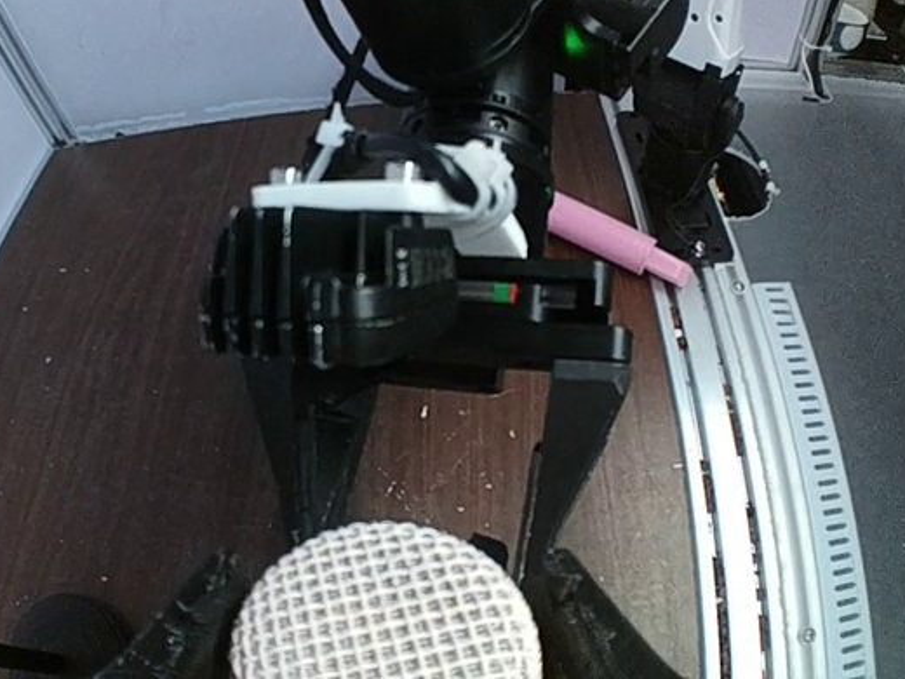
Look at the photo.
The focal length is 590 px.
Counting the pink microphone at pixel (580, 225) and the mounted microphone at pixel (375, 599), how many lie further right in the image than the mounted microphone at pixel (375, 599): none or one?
One
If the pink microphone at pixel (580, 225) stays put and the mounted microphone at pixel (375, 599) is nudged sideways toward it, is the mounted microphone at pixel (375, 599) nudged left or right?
Right
